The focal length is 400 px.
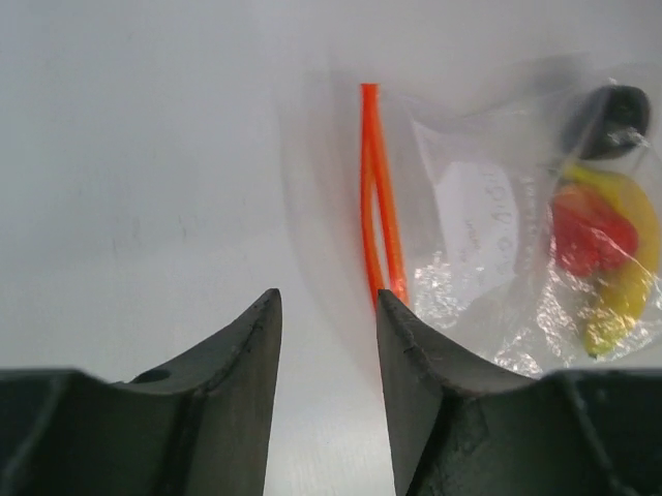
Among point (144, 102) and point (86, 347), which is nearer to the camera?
point (86, 347)

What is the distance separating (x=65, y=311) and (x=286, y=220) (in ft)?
0.541

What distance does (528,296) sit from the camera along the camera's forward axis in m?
0.335

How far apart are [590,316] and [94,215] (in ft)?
1.299

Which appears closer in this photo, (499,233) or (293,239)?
(499,233)

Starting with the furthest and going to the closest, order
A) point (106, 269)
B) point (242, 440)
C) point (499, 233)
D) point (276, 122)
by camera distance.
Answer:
point (276, 122) > point (106, 269) > point (499, 233) > point (242, 440)

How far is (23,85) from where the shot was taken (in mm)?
286

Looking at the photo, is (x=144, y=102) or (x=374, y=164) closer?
(x=374, y=164)

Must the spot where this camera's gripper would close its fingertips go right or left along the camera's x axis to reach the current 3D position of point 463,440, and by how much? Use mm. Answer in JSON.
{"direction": "right", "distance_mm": 21}

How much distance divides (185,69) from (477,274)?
0.263 meters

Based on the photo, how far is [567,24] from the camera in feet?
1.229

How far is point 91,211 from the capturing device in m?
0.284

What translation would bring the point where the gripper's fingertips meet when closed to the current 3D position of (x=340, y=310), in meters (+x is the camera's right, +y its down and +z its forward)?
(0.007, 0.028, 0.158)

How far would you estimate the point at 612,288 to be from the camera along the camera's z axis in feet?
1.073

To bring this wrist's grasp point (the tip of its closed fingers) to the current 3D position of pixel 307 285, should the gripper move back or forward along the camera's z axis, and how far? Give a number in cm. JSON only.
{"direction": "forward", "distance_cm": 15.6}

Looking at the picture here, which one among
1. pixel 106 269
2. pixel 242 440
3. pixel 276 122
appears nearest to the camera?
pixel 242 440

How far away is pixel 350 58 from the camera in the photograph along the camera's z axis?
0.332 metres

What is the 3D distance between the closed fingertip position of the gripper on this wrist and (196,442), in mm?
95

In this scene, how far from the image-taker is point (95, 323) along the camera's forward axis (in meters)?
0.276

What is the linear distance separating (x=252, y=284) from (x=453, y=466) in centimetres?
24.9

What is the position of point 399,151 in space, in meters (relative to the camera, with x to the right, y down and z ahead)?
(0.046, -0.068, 0.280)

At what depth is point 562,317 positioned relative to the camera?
338 mm

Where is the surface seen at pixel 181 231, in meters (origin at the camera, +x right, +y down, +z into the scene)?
(-0.111, -0.012, 0.293)

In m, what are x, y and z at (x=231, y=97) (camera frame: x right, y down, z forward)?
(-0.080, -0.117, 0.311)

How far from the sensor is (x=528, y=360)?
1.079 ft

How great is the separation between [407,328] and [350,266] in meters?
0.209

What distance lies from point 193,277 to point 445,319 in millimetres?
195
